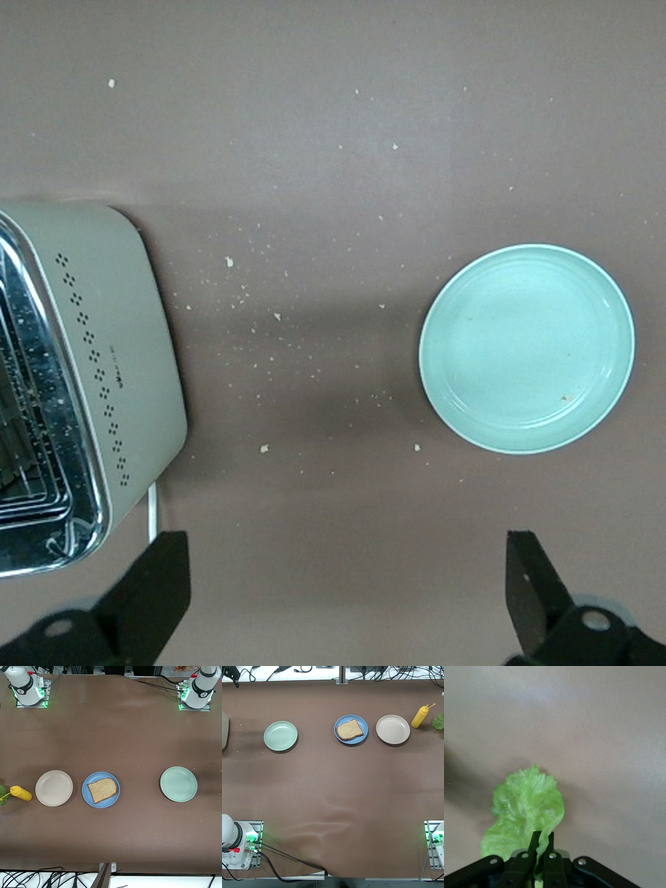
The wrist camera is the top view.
Prompt: How far does the hand have to reach forward to get level with the pale green plate at (x=528, y=349) (centimeters)?
Response: About 34.8 cm.

Prompt: What lateral offset separates the pale green plate at (x=528, y=349) from the gripper's fingertips (centimeters)?
Response: Right: 14.6 cm.

Prompt: Vertically, in the gripper's view, how far is the pale green plate at (x=528, y=349) from the jaws' center line (centimeters)?
Response: Up: 2.2 cm.

